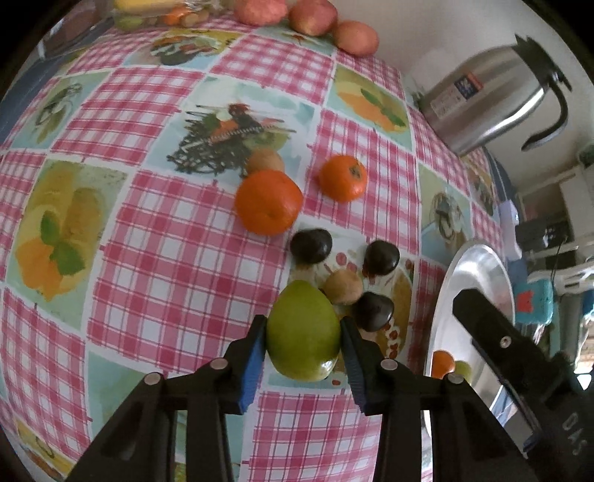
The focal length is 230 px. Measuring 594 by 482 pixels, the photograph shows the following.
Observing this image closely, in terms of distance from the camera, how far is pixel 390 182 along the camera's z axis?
0.649ft

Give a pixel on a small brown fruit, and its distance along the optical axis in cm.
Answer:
(342,287), 14.0 cm

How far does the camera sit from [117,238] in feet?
0.366

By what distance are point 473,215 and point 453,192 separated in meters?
0.057

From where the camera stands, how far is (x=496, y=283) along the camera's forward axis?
0.224 meters

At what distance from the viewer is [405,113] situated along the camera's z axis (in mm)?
239

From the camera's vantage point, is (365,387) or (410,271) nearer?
(365,387)

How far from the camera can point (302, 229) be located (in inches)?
6.21

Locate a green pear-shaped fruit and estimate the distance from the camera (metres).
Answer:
(301, 341), 0.094 metres

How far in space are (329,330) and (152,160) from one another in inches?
6.34

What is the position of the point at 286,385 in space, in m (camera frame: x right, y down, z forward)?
(-0.010, 0.082, 0.134)

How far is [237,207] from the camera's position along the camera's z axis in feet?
0.406

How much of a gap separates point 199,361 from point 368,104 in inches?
11.70

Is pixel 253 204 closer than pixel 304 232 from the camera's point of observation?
Yes

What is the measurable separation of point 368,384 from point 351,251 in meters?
0.114

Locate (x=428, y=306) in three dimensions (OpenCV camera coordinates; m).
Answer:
(0.121, 0.043, 0.190)

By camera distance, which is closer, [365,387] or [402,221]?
[365,387]

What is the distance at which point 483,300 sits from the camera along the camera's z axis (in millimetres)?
85

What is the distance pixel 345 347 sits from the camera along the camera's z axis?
0.328ft
